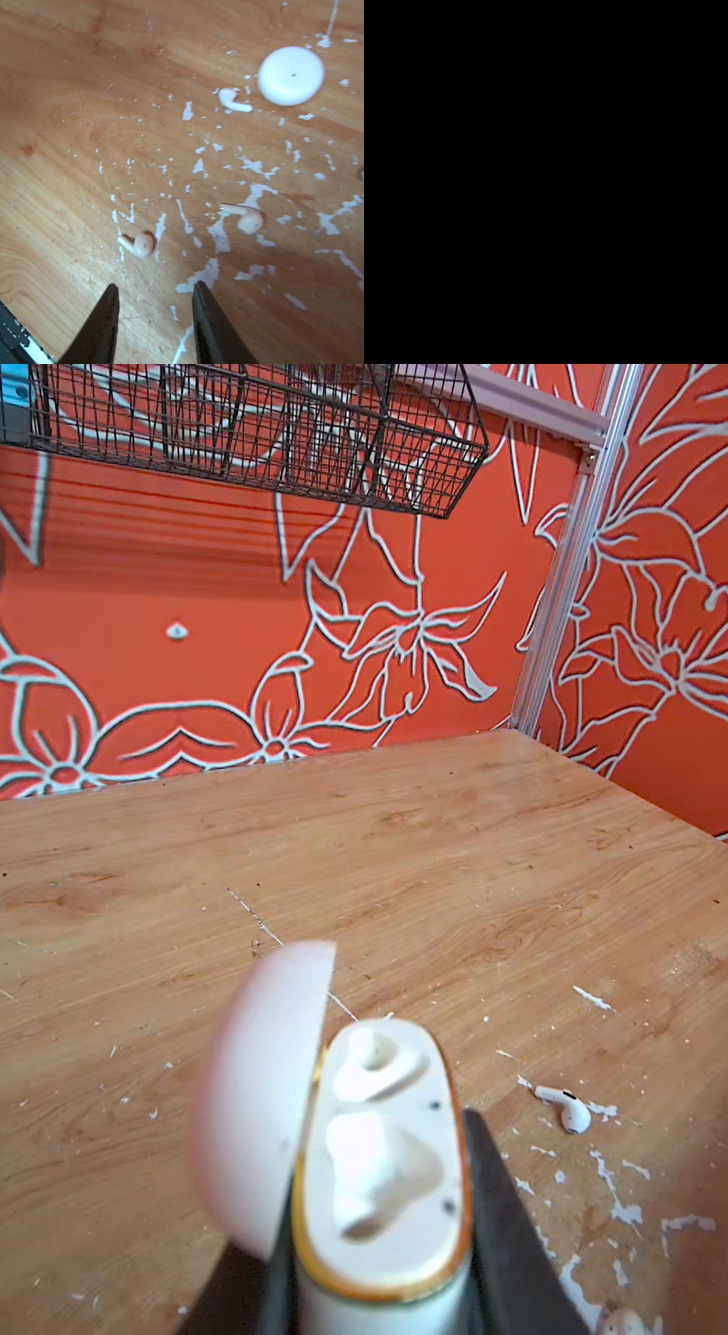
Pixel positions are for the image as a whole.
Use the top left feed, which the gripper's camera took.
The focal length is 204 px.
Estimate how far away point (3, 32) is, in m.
0.28
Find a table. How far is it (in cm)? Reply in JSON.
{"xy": [14, 126], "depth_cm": 23.6}
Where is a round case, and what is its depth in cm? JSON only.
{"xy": [289, 75], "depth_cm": 16.7}
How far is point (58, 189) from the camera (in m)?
0.20
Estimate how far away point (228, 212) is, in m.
0.17
